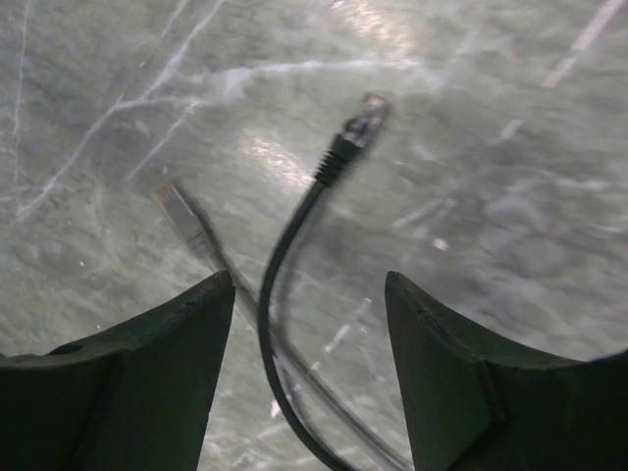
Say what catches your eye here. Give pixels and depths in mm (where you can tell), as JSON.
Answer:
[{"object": "cable", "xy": [265, 295]}, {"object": "plug", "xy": [355, 126], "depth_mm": 168}]

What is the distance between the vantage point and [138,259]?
0.222 m

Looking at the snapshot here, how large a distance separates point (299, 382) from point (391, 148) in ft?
0.466

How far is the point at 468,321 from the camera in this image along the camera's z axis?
3.74 inches

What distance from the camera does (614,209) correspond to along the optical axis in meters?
0.158

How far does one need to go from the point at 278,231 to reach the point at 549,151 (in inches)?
4.96

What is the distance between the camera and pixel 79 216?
0.222 metres

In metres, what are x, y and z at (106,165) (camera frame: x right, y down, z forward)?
(-0.116, -0.037, 0.207)

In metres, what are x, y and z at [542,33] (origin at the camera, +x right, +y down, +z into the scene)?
(0.083, -0.075, 0.144)

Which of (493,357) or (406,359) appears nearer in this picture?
(493,357)

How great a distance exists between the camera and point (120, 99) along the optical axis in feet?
0.630

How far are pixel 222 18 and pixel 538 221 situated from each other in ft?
0.538

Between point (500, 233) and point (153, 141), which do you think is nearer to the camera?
point (500, 233)

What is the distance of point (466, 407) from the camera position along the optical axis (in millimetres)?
67

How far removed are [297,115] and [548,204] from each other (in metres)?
0.115

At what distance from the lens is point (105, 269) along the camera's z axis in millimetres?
231

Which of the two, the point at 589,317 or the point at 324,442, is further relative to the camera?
the point at 324,442

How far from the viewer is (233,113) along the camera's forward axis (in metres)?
0.181
